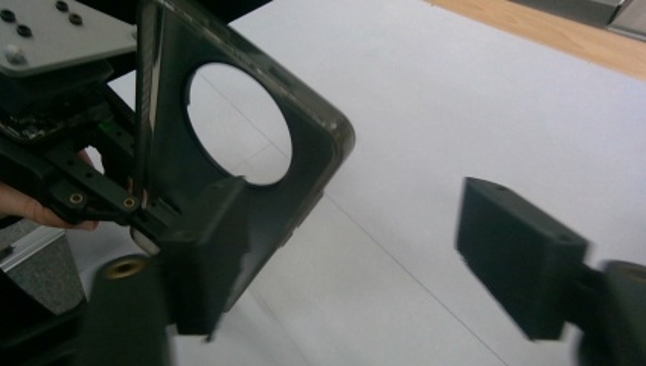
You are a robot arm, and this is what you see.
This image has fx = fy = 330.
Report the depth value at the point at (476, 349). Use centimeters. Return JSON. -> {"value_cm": 20.5}
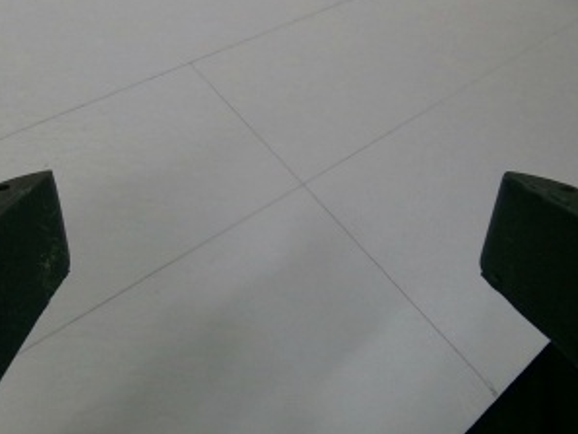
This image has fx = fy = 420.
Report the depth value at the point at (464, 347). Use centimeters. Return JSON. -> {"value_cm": 16.4}
